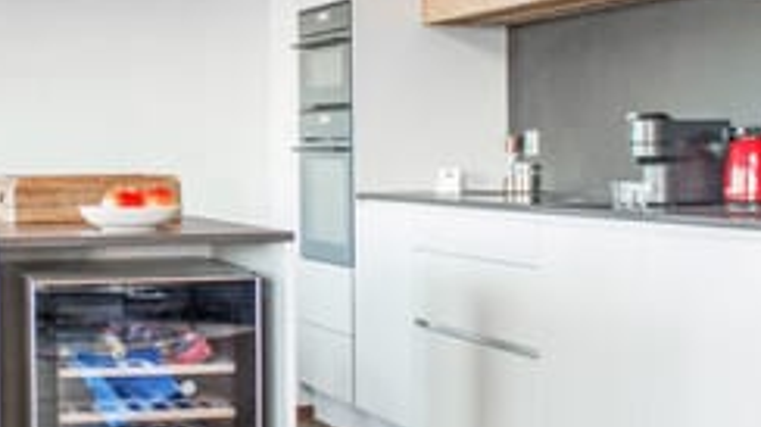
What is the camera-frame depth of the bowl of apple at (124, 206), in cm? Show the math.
Edge pixels: (80, 214), (180, 203)
Real span across the line of sight: about 22.1 cm
Span in pixels = sqrt((180 - 80)^2 + (214 - 203)^2) = 101 px
Focal length: about 1630 px
Distance from the camera = focal length * real span / span in pixels = 1630 * 22.1 / 101 = 356.7 cm
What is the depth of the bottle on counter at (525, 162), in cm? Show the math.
Edge pixels: (526, 129), (523, 204)
Real span across the line of sight: about 26.5 cm
Span in pixels = sqrt((526 - 523)^2 + (204 - 129)^2) = 75 px
Distance from the camera = focal length * real span / span in pixels = 1630 * 26.5 / 75 = 575.9 cm
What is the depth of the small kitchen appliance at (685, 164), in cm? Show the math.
Edge pixels: (628, 133), (732, 133)
Real span across the line of sight: about 28.0 cm
Span in pixels = 732 - 628 = 104 px
Distance from the camera = focal length * real span / span in pixels = 1630 * 28.0 / 104 = 438.8 cm
